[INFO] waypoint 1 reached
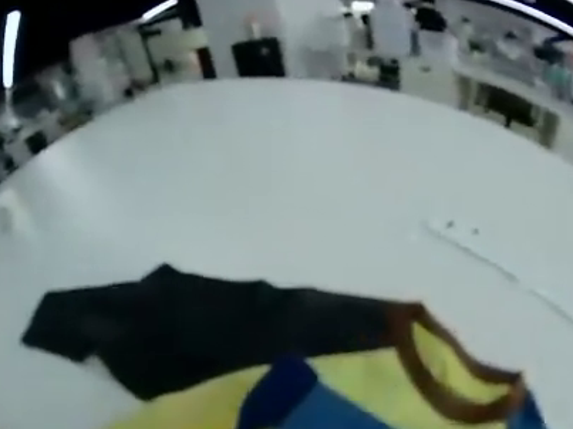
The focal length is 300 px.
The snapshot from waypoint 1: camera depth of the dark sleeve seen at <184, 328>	9.4 in
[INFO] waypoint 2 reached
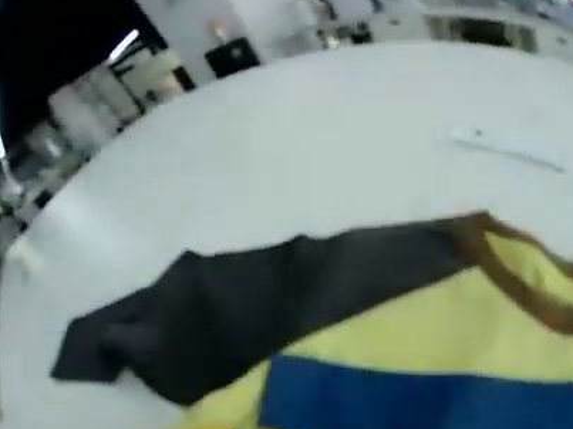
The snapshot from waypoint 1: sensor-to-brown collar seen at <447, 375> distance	7.2 in
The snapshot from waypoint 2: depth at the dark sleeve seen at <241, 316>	7.8 in
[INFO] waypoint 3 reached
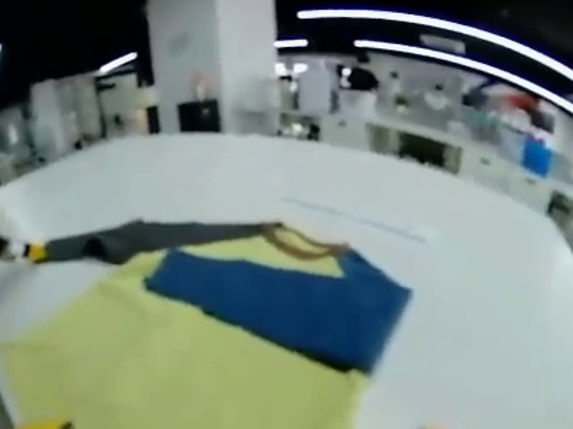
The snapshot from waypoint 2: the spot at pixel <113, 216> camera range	19.1 in
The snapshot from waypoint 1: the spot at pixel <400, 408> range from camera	6.6 in
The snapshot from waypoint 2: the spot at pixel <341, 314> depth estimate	6.8 in
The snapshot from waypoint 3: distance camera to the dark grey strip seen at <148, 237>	17.8 in
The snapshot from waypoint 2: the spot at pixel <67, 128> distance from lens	173.1 in
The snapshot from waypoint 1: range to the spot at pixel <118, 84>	193.3 in
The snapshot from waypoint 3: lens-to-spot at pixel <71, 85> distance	180.2 in
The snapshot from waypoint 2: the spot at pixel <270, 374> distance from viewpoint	5.9 in
